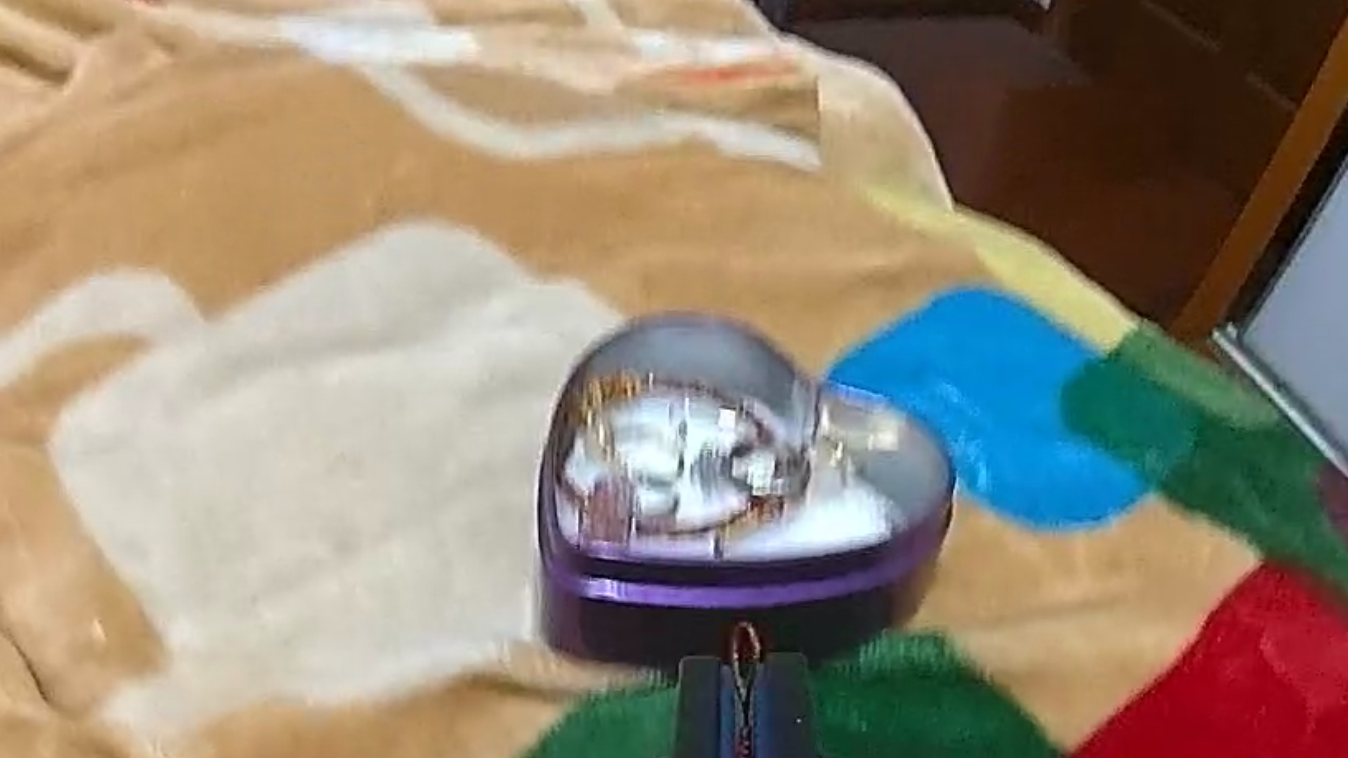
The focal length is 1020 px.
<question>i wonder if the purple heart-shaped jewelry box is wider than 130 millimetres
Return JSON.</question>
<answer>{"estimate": false}</answer>
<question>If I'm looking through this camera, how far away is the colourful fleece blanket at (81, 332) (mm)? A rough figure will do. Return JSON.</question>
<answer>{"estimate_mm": 253}</answer>
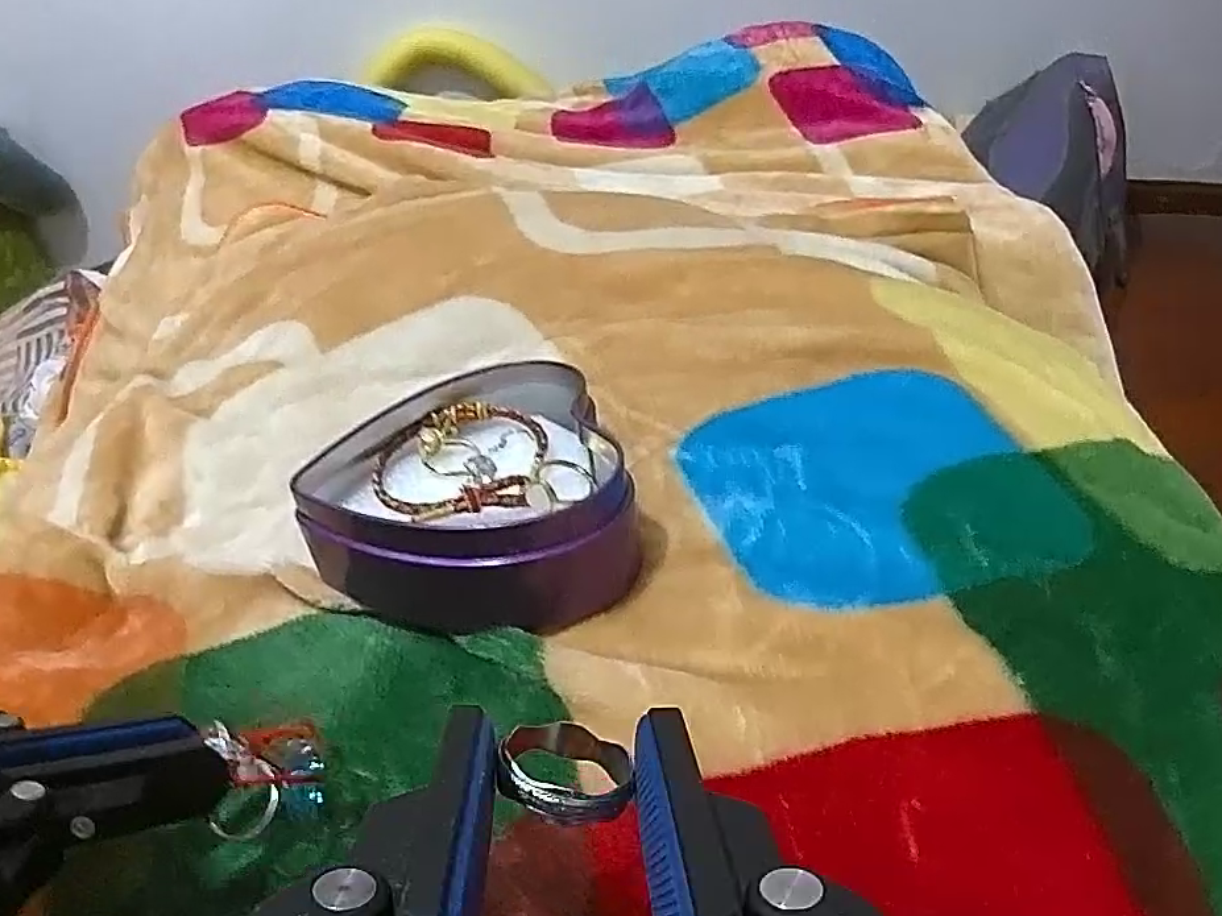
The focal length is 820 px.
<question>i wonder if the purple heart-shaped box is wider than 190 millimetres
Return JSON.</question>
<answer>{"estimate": false}</answer>
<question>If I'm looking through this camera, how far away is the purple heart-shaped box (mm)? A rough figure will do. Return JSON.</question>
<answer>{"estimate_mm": 205}</answer>
